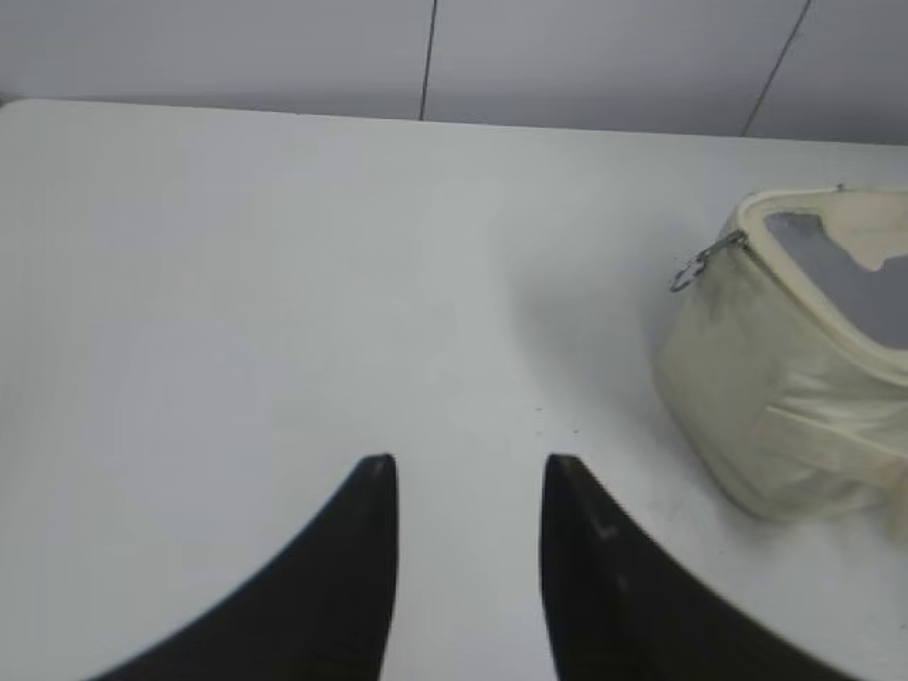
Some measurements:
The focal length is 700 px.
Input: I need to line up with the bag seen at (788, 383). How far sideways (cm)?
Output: 17.4 centimeters right.
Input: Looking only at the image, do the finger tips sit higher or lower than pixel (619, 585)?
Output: Higher.
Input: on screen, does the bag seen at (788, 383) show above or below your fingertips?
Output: Above.
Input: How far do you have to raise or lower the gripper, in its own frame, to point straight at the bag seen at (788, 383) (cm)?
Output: 9.5 centimeters down.
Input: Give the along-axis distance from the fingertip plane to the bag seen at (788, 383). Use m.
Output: 0.237 meters.
